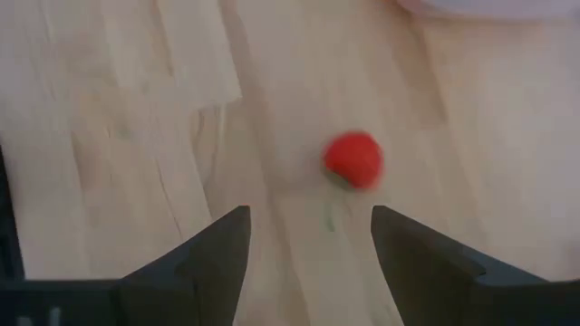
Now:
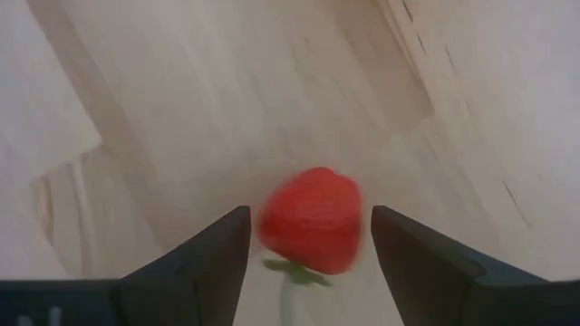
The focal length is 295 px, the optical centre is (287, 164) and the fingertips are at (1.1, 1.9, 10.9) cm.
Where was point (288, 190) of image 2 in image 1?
[345, 141]
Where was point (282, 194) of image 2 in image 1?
[341, 142]
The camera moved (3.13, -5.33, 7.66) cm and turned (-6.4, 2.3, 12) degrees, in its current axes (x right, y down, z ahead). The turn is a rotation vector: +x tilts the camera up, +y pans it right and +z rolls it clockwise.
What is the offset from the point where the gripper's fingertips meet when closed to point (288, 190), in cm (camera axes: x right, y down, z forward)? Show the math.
In image 1: (345, 141)
Lens distortion: small
Without the rotation = (345, 141) rotated by (6.4, -2.3, -12) degrees = (324, 97)
Parallax in y = 97 - 190 = -93 px
Pixels from centre = 97 - 164 = -67 px
Depth = (focal length * move down - pixels from centre * move ahead) / parallax = (295 * (-5.33) - (-67) * 7.66) / (-93) = (-1572.35 - (-513.22)) / (-93) = -1059.13 / (-93) = 11.4 cm
Right of the camera = (x - centre x) * depth / focal length = (288 - 287) * 11.4 / 295 = 0.0 cm
Down from the camera = (y - centre y) * depth / focal length = (190 - 164) * 11.4 / 295 = 1.0 cm
From the fingertips = (right, down, depth) - fingertips = (0.0, 1.0, 11.4) - (1.1, 1.9, 10.9) = (-1.1, -0.9, 0.5) cm
Would the fingertips close on that exact spot? maybe
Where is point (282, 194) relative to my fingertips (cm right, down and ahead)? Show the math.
In image 1: (341, 142)
Lens distortion: small
Without the rotation = (341, 142) rotated by (6.4, -2.3, -12) degrees = (320, 99)
Parallax in y = 99 - 194 = -95 px
Pixels from centre = 99 - 164 = -65 px
Depth = (focal length * move down - pixels from centre * move ahead) / parallax = (295 * (-5.33) - (-65) * 7.66) / (-95) = (-1572.35 - (-497.9)) / (-95) = -1074.45 / (-95) = 11.3 cm
Right of the camera = (x - centre x) * depth / focal length = (282 - 287) * 11.3 / 295 = -0.2 cm
Down from the camera = (y - centre y) * depth / focal length = (194 - 164) * 11.3 / 295 = 1.1 cm
From the fingertips = (right, down, depth) - fingertips = (-0.2, 1.1, 11.3) - (1.1, 1.9, 10.9) = (-1.3, -0.8, 0.4) cm
Would the fingertips close on that exact spot? maybe
